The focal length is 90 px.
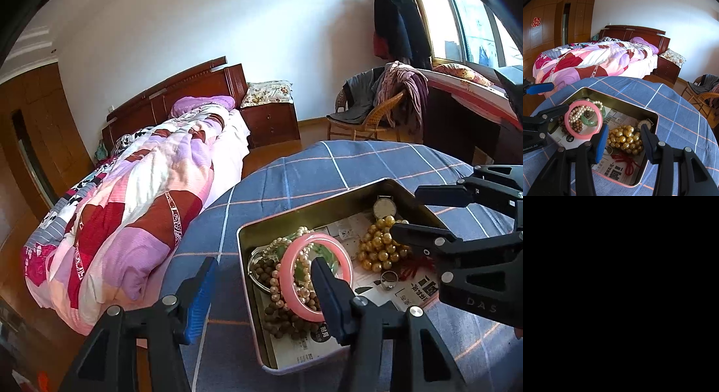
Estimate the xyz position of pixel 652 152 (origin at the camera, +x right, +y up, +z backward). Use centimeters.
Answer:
(2.4, -4.1, -5.9)

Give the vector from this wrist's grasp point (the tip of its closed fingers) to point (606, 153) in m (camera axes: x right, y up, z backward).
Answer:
(-0.031, -0.057, -0.019)

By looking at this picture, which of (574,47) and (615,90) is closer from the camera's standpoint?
(615,90)

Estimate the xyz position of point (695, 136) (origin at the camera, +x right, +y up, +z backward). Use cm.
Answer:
(20.2, -10.2, -17.3)

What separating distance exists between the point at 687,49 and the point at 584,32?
317.7 cm

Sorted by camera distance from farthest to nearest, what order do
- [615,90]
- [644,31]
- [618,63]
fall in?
[644,31], [618,63], [615,90]

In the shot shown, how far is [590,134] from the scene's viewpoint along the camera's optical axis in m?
0.166

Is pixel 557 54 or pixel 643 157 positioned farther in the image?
pixel 557 54

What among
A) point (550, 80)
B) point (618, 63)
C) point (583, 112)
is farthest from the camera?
point (618, 63)

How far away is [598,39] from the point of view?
2413mm

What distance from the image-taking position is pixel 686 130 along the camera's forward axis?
193 mm

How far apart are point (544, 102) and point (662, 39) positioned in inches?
85.28

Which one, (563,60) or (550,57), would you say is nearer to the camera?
(563,60)

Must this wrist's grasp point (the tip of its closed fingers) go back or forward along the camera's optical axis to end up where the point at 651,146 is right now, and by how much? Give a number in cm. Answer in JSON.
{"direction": "back", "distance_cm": 6.3}

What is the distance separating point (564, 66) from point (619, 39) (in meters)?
1.694

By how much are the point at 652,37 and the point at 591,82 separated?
2.039m

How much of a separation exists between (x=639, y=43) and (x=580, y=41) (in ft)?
7.165

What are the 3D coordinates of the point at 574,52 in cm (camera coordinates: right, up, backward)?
(-43.4, 43.0, -72.0)

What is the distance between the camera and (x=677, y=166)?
12.4cm

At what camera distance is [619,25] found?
1992mm

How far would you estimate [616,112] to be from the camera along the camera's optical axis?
0.227 m

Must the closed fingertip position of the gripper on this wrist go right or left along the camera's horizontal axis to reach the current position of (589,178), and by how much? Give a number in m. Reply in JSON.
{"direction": "left", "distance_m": 0.024}

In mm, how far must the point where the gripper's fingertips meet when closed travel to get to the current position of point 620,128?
42

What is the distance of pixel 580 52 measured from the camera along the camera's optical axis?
0.735 metres

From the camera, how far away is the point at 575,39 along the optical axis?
2325 millimetres

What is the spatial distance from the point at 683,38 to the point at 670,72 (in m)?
0.935

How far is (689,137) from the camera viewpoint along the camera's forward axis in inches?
6.85
